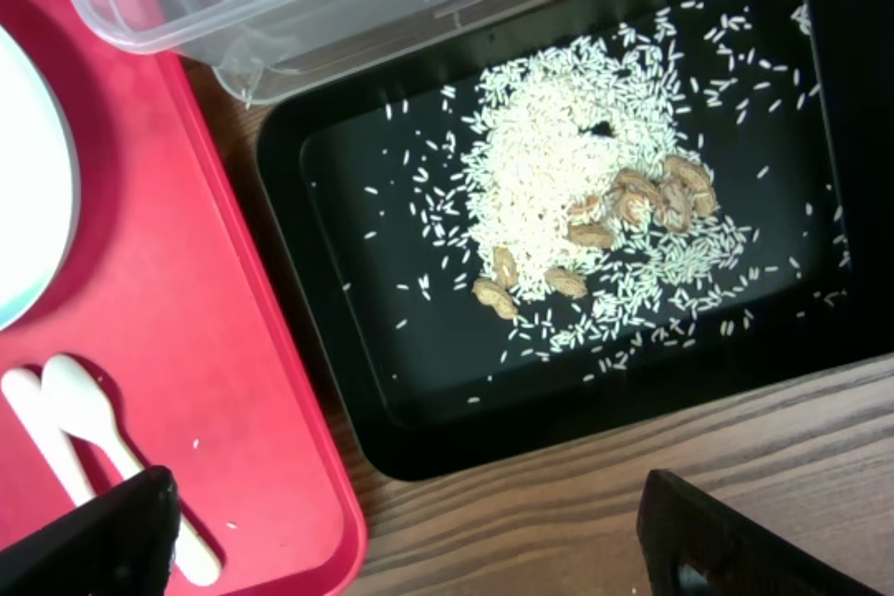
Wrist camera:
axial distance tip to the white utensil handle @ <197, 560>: 14.6 centimeters
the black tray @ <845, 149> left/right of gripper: right
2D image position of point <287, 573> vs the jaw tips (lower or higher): lower
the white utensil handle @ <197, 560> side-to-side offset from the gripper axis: left by 12.3 centimeters
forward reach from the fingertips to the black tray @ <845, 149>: 18.4 centimeters
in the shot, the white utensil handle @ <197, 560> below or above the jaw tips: below
